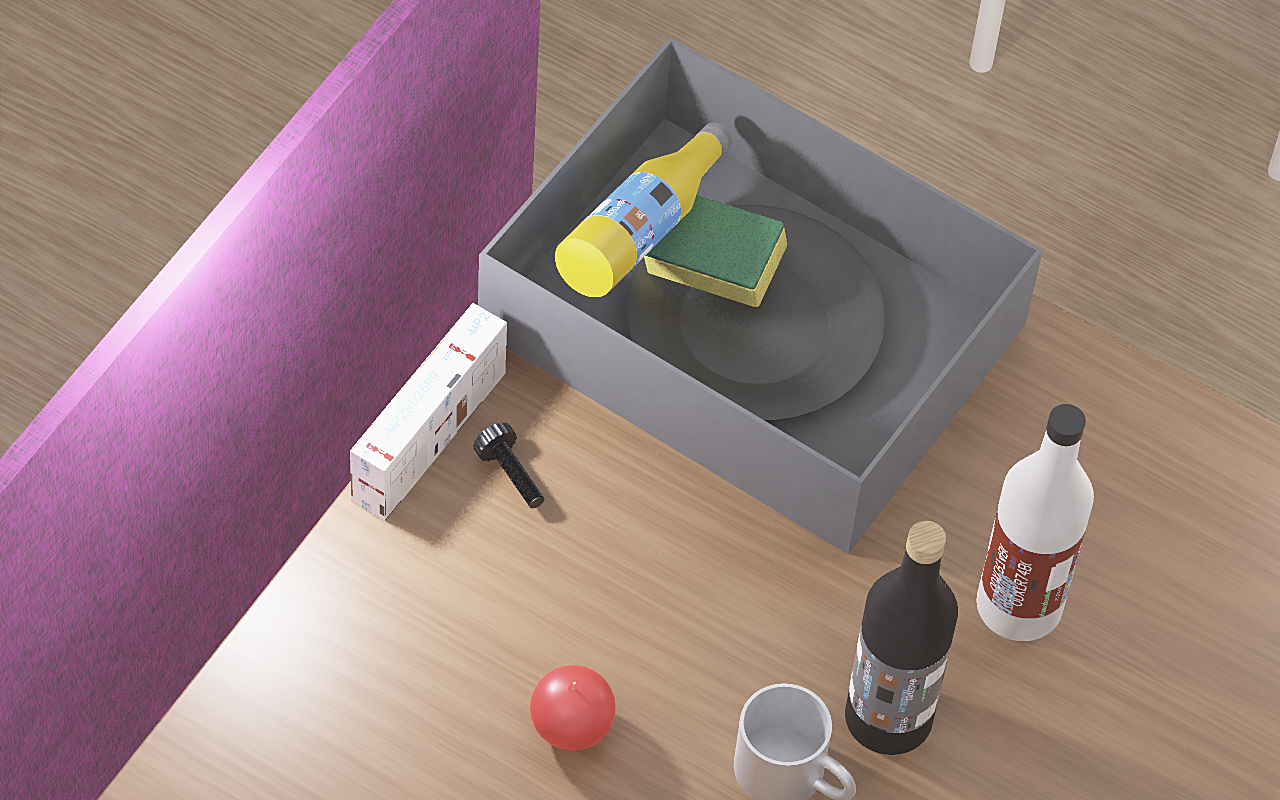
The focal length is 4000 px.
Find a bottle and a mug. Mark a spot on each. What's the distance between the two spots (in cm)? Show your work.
Bottle: at (638, 214), depth ≈ 352.6 cm
Mug: at (787, 746), depth ≈ 340.4 cm
Offset in the image plane ≈ 47.5 cm
Depth offset = 352.6 - 340.4 = 12.2 cm
Total distance = sqrt(offset in the image plane^2 + depth offset^2) = sqrt(47.5^2 + 12.2^2) = 49.0 cm
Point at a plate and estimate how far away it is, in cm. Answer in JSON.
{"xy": [776, 338], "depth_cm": 362.3}
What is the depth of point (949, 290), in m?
3.665
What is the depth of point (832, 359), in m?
3.608
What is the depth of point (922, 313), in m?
3.650
